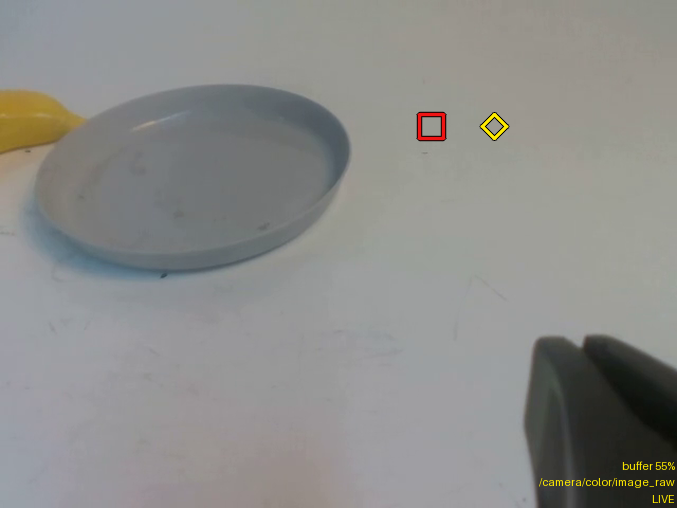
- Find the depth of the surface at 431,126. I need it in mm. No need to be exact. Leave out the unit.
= 471
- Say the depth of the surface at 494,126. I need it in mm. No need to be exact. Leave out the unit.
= 469
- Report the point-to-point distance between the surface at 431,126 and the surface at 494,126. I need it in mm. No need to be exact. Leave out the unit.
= 46
